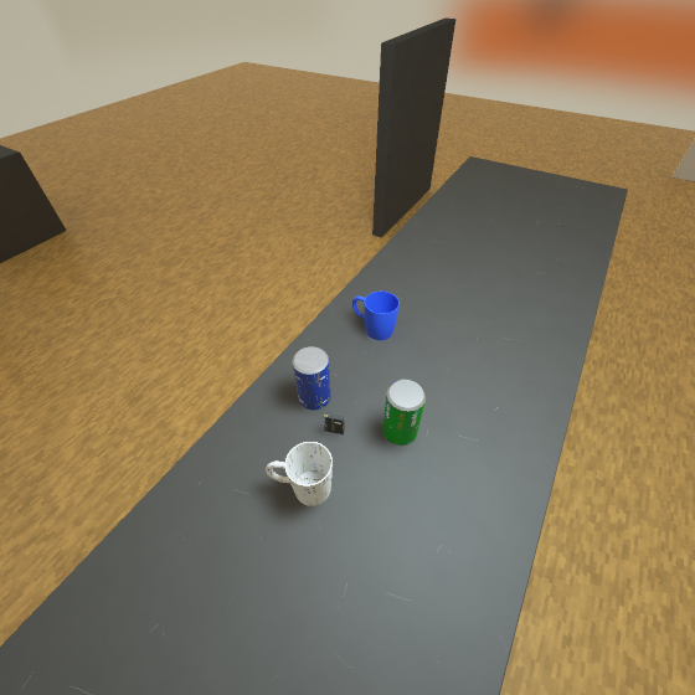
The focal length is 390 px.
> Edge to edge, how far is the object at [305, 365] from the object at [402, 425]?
approx. 12 centimeters
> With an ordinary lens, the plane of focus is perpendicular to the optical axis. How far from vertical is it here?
approx. 47°
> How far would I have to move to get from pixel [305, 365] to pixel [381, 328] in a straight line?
approx. 24 centimeters
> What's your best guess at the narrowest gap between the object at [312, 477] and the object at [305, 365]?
approx. 12 centimeters
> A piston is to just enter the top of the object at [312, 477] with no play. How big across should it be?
approx. 7 centimeters
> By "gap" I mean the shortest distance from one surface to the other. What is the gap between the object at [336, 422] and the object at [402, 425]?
approx. 7 centimeters
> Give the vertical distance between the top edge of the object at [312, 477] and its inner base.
approx. 9 centimeters
